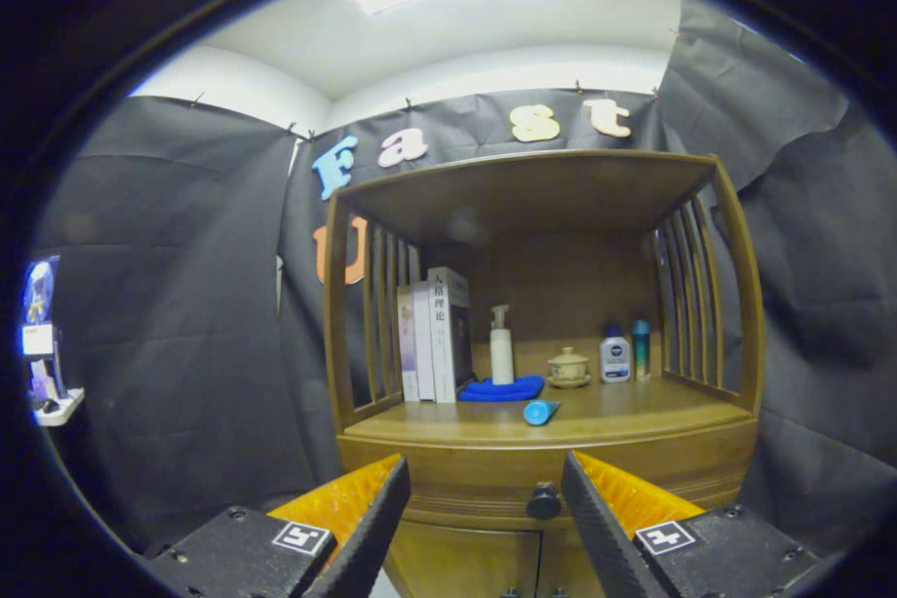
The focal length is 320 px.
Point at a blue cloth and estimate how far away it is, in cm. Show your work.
Pixel: (527, 385)
Endpoints: (461, 391), (542, 387)
Span in the image = √((542 - 461)² + (391 - 387)²) = 81 px
Actual span ≈ 16.7 cm
Distance from the camera = focal length × actual span / span in the image = 320 × 16.7 / 81 = 66.0 cm
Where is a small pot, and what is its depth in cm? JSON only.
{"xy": [566, 363], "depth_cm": 65.9}
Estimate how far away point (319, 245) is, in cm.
101.9
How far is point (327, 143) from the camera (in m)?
1.009
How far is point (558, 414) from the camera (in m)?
0.475
